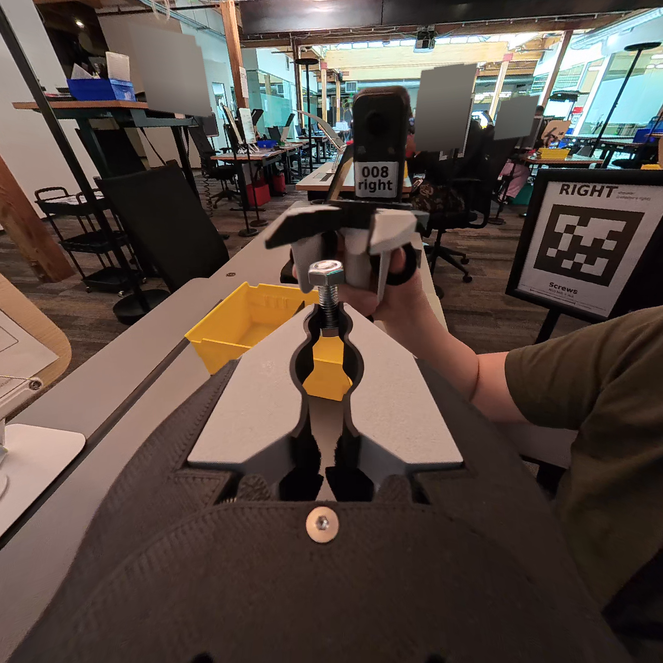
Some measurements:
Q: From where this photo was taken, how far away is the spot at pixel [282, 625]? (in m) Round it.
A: Roughly 0.04m from the viewpoint.
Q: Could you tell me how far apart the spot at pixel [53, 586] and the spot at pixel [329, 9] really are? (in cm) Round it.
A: About 691cm apart.
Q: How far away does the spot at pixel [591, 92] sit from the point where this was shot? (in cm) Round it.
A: Maybe 469cm.
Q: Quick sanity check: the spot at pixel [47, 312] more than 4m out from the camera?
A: Nope
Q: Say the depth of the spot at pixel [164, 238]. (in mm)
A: Around 961mm.
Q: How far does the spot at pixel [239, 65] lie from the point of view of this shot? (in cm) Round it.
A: That's 495cm.
